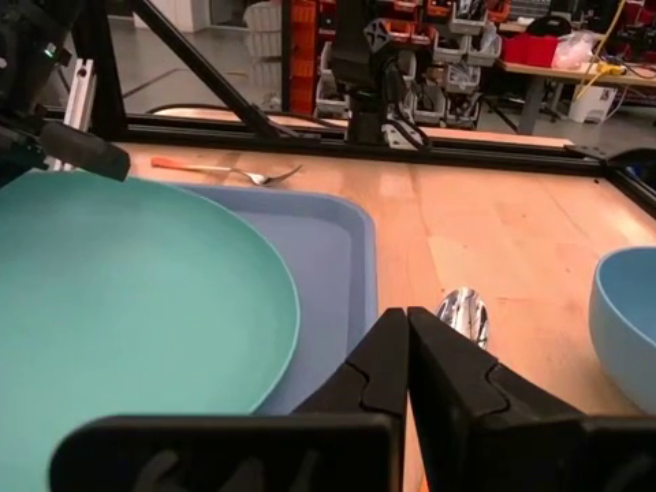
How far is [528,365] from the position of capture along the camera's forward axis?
1.004 feet

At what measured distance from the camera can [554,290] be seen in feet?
1.262

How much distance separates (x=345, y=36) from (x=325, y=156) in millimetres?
162

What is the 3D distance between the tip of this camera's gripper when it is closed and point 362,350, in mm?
32

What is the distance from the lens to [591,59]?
1973 millimetres

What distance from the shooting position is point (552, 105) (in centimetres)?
357.3

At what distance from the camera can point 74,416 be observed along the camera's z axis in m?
0.260

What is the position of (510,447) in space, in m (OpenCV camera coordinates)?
(0.020, 0.022, 0.047)

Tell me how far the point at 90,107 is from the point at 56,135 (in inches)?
15.12

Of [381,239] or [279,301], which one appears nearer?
[279,301]

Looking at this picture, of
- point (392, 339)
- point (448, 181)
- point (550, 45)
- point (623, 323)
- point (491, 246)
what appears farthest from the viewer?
point (550, 45)

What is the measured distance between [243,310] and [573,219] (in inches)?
16.17

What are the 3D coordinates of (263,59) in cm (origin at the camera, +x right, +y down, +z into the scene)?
(-37.8, -110.5, 265.1)

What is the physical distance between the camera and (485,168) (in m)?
0.636

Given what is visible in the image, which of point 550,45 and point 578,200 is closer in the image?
point 578,200

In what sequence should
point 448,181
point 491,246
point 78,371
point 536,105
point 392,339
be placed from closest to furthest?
point 392,339 → point 78,371 → point 491,246 → point 448,181 → point 536,105

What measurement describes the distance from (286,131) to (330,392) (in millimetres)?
604

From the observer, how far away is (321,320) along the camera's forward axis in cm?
33.9

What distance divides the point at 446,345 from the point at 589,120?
13.962 feet

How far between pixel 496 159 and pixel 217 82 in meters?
0.405

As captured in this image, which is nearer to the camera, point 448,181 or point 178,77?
point 448,181

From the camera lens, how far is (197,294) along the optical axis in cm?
32.4

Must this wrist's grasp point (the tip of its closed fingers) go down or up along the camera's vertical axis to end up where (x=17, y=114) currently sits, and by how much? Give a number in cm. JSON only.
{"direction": "up", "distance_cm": 9.8}

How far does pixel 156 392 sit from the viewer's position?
0.900 feet

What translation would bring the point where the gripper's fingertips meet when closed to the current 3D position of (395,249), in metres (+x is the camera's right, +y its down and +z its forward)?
(0.050, -0.016, 0.329)

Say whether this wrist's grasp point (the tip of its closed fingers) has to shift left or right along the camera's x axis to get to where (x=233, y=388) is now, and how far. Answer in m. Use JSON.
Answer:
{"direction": "left", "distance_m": 0.076}

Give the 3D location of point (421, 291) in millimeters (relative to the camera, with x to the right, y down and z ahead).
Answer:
(82, 40, 379)
